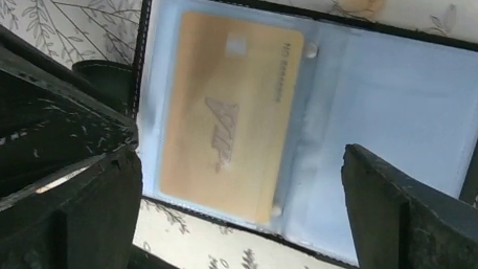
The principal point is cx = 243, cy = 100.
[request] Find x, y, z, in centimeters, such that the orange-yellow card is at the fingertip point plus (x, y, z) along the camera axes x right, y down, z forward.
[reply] (-0.2, -3.6, 4.1)
